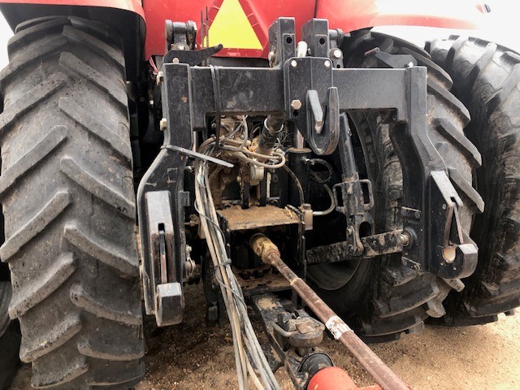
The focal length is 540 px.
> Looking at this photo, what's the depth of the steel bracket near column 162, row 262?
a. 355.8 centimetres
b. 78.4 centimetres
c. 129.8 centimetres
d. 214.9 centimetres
d.
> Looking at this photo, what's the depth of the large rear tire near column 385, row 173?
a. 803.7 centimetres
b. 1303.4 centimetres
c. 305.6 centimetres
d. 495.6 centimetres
c.
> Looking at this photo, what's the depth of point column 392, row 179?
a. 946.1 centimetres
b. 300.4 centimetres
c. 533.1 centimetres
b.
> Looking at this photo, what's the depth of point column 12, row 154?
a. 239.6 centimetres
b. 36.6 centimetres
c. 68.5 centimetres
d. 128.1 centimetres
a.
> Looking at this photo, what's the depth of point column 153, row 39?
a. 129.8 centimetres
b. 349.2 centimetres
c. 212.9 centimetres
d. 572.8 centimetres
b.
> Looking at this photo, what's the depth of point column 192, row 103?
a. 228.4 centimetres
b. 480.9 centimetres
a.
